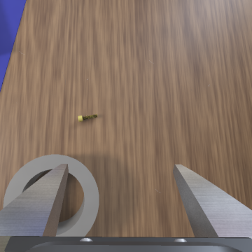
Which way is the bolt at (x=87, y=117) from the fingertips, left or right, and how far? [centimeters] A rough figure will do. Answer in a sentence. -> The side-to-side move that centers the gripper on the bolt at (x=87, y=117) is 4 centimeters left.
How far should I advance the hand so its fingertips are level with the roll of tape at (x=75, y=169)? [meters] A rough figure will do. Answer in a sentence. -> In the gripper's forward direction, the gap from the tips to the roll of tape at (x=75, y=169) measures 0.08 meters.
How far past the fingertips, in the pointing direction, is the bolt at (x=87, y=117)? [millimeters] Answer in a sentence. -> The gripper's remaining advance to be level with the bolt at (x=87, y=117) is 162 millimeters.
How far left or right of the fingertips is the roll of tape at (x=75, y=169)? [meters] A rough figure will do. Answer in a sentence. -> Centering the tool tip on the roll of tape at (x=75, y=169) calls for a sideways translation of 0.05 meters left.
